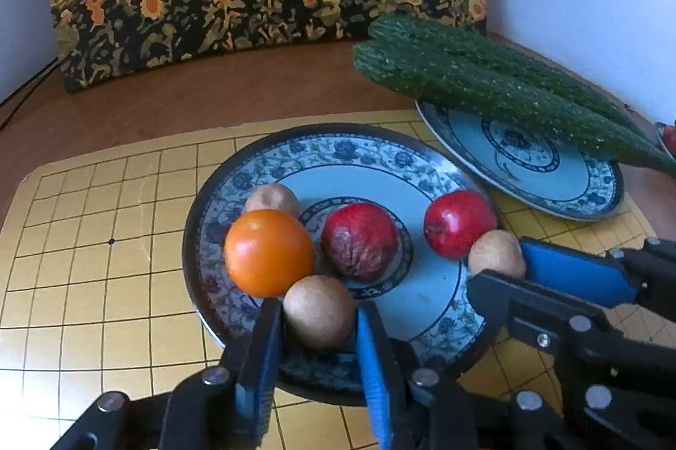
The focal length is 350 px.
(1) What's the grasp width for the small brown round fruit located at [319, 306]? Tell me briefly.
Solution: 0.023 meters wide.
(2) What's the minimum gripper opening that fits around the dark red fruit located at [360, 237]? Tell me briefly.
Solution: Looks like 0.029 meters.
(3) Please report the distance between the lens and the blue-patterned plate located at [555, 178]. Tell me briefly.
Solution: It's roughly 0.192 meters from the lens.
